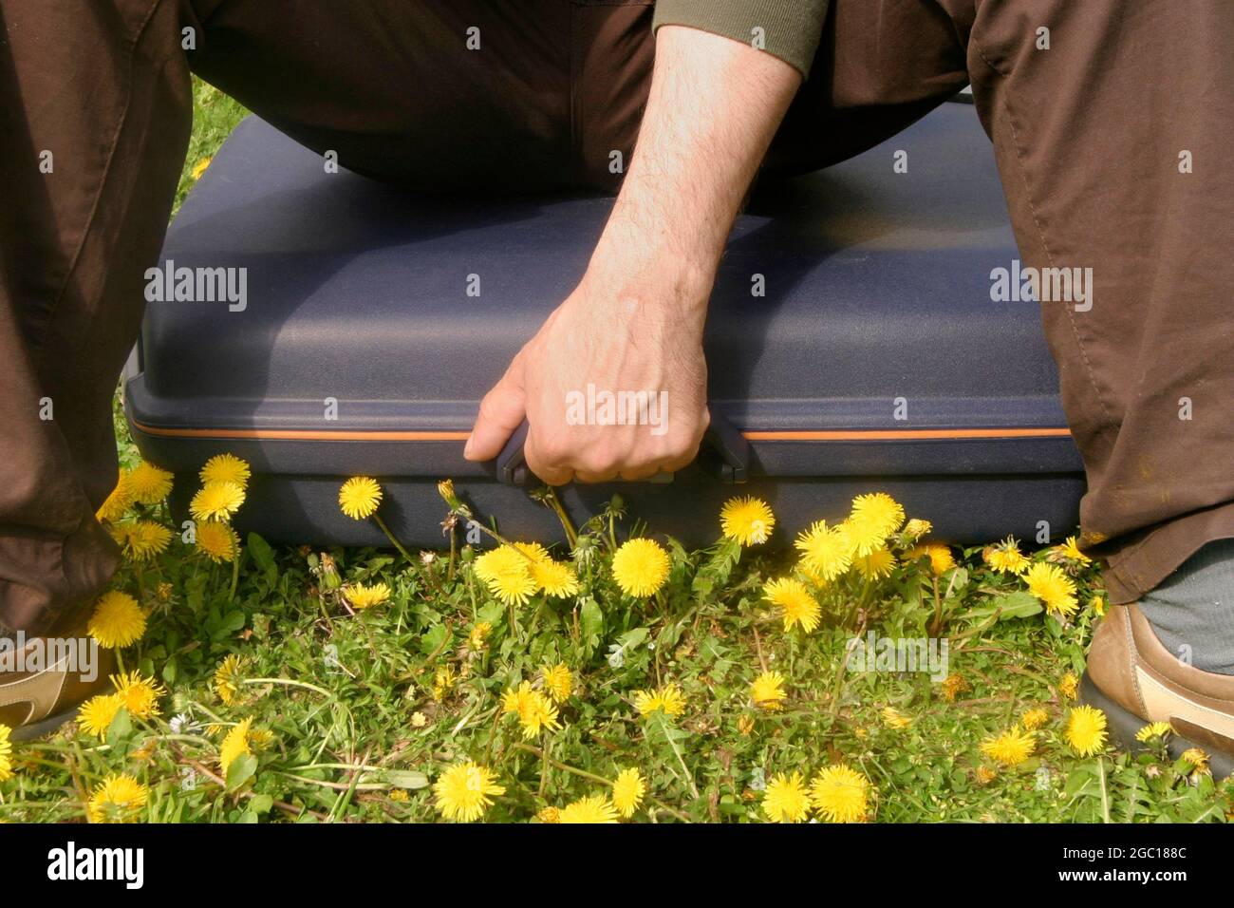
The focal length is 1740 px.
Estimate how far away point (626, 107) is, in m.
1.20
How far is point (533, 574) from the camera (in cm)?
109.9
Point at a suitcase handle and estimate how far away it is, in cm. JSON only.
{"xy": [711, 441], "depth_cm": 111.8}
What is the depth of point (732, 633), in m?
1.17
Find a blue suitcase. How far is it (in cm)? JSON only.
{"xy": [776, 362], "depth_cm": 113.4}
